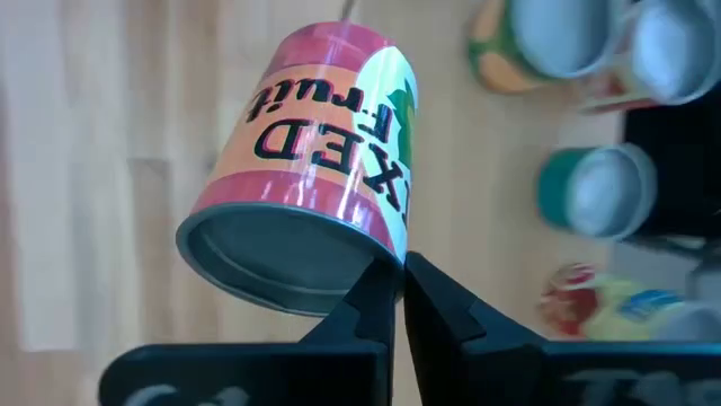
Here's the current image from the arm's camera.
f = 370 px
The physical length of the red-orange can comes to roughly 10.2 cm.
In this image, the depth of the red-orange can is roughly 11.6 cm.
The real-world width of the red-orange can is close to 5.7 cm.
